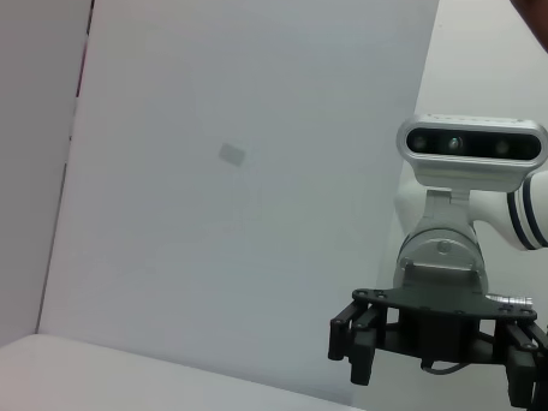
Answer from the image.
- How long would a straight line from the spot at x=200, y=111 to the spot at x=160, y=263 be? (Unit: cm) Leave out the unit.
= 18.9
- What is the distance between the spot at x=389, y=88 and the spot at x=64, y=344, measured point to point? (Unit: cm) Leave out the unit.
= 48.9
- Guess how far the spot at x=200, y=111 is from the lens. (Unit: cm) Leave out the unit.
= 86.9
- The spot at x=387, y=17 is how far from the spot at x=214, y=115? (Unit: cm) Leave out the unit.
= 22.7
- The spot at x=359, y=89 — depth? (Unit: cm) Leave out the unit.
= 84.4
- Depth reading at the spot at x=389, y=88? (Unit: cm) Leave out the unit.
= 84.0
